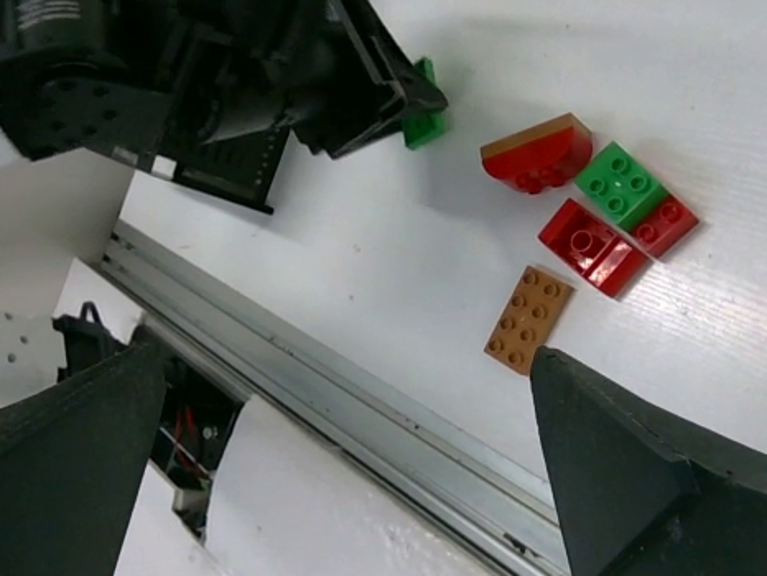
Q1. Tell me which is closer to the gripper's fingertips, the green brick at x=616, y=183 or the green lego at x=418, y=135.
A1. green brick

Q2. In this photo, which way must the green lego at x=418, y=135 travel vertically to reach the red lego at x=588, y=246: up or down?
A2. down

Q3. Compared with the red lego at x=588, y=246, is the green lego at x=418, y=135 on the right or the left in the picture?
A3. left

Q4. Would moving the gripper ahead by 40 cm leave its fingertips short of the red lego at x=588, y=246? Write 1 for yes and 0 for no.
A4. 0

